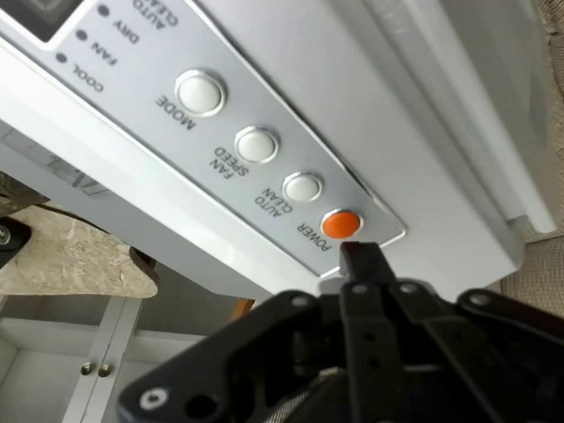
| point (11, 392)–the orange power button located at (341, 224) distance (centimetres) | 176 |
| 3D dist point (204, 210) to point (157, 378) (centimetres) | 8 |
| depth of point (100, 163) (centimetres) | 15 |
| the orange power button located at (341, 224) depth (from camera) (centimetres) | 17 |
